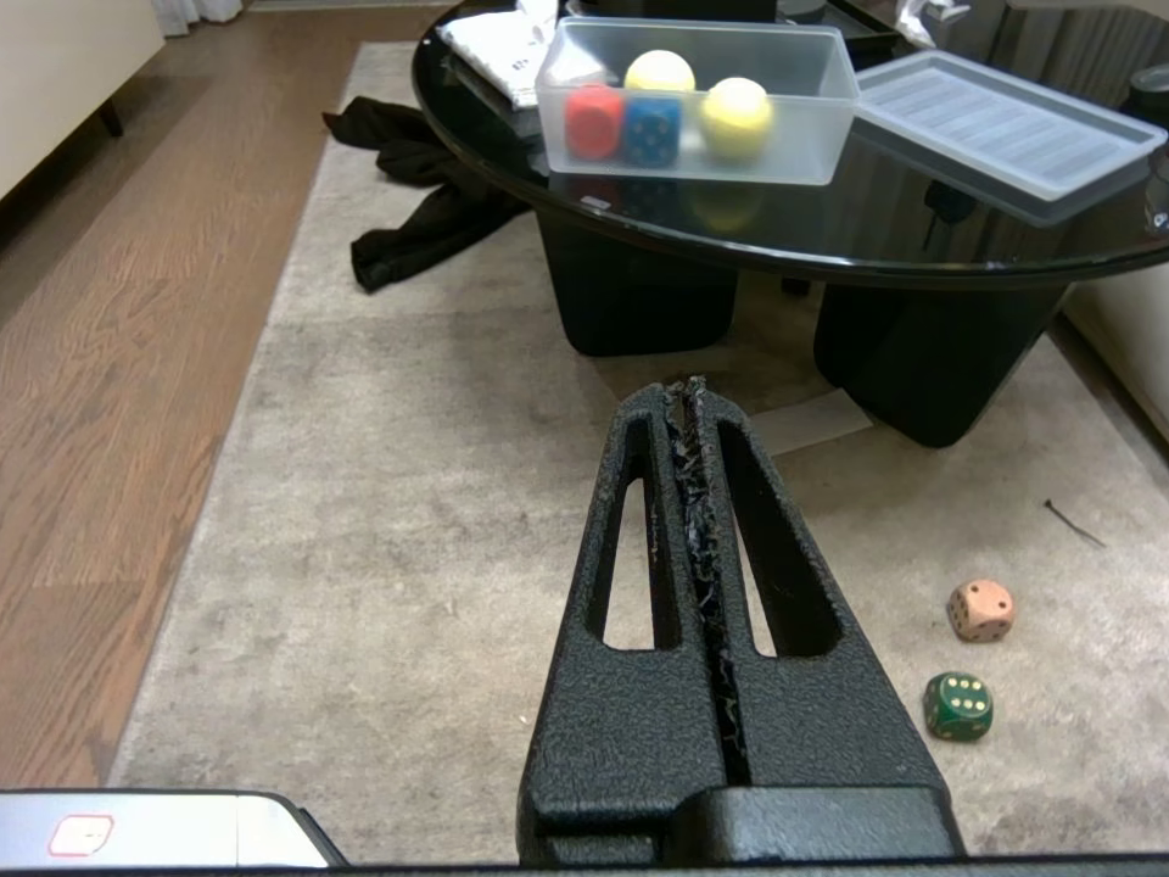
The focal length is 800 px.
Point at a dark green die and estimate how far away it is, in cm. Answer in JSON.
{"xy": [957, 708], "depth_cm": 71.6}
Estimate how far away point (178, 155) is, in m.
1.62
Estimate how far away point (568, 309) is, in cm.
109.0
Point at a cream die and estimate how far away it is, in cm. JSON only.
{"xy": [979, 612], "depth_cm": 79.7}
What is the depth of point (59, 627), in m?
0.83
